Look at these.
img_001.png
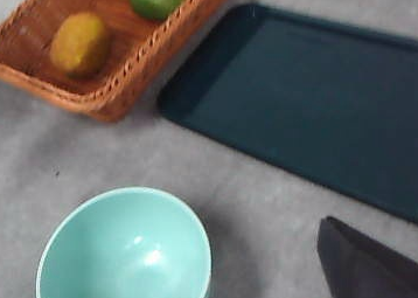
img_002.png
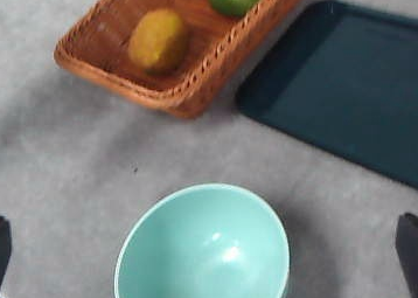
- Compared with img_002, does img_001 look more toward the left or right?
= right
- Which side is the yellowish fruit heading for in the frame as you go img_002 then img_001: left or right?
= left
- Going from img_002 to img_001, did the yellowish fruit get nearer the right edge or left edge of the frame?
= left edge
